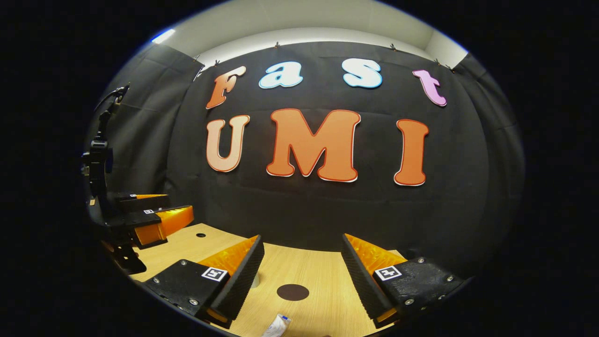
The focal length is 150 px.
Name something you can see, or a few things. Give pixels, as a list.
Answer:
- coaster [293, 291]

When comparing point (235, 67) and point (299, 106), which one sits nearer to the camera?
point (299, 106)

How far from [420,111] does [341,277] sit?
77.2 centimetres

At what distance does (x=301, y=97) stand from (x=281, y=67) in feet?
0.947

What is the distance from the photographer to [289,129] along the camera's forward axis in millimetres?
566

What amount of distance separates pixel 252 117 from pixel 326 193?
0.490m

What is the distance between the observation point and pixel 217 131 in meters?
0.675

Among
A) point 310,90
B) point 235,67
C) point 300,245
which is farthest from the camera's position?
point 235,67

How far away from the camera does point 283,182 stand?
59.2 cm

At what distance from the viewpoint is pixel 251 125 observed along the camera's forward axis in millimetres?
615

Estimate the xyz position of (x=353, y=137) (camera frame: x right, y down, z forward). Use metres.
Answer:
(0.186, -0.146, 0.503)

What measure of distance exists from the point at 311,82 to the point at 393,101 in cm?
36.3

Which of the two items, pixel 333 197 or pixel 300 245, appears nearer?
pixel 333 197

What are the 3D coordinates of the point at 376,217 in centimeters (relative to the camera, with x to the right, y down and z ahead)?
(29.0, 19.6, 50.5)

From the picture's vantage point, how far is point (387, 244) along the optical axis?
0.499 meters

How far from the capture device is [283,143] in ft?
1.889

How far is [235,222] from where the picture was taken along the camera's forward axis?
2.218 ft

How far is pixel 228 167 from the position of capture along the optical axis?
0.661 meters
